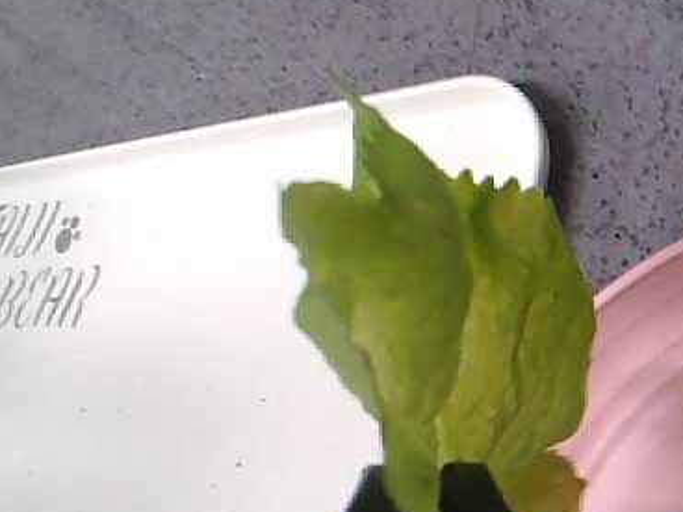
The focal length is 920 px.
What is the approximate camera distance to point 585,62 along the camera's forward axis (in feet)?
0.950

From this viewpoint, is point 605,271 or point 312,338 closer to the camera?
point 312,338

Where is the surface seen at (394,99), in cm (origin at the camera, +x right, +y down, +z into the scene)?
(1.9, -5.4, 32.2)

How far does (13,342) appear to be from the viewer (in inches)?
17.95

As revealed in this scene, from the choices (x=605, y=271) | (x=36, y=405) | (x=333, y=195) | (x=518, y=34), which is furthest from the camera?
(x=36, y=405)

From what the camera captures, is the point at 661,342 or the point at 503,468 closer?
the point at 503,468

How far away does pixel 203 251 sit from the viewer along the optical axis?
1.245 feet

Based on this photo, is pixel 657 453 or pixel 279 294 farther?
pixel 279 294

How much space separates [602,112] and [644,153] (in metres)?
0.023

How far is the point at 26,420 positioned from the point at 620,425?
0.292 metres

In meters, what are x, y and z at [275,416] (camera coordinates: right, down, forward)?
(-0.023, 0.055, 0.317)

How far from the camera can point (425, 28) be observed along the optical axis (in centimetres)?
34.6

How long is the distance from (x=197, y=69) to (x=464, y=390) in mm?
338

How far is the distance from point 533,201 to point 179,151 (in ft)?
0.951

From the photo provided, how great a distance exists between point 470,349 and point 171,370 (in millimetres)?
250

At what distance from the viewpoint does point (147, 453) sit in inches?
14.03

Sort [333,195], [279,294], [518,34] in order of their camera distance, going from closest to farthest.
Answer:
[333,195]
[518,34]
[279,294]

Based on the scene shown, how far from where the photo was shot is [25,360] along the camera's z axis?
1.450ft

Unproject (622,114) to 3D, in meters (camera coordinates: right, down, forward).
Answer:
(0.084, -0.043, 0.272)

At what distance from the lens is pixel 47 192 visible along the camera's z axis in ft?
1.594

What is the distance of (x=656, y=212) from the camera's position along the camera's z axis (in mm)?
251

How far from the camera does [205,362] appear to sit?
353mm

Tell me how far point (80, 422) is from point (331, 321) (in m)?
0.311
